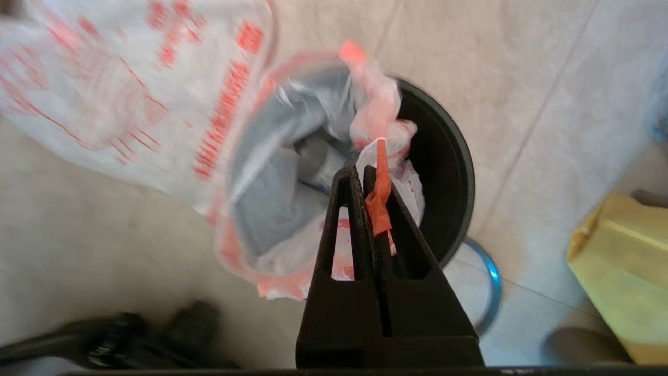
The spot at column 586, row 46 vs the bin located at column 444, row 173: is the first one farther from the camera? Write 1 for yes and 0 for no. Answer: 1
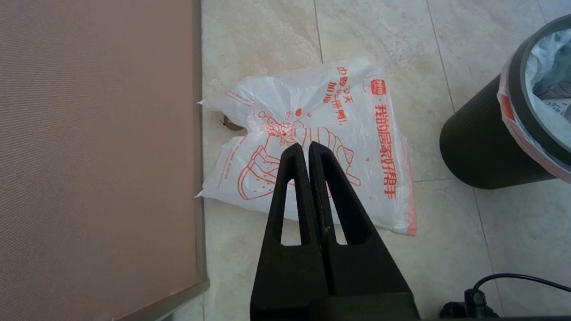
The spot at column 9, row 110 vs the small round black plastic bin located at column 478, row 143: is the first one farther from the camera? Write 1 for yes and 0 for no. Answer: 0
